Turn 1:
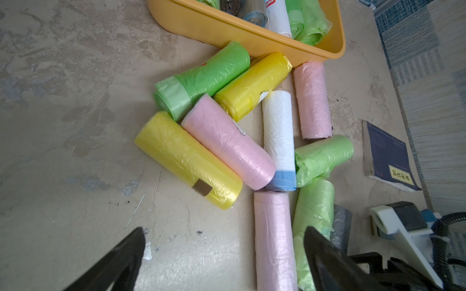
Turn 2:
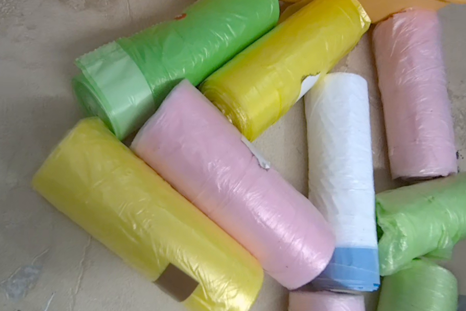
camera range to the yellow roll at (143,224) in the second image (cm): 17.3
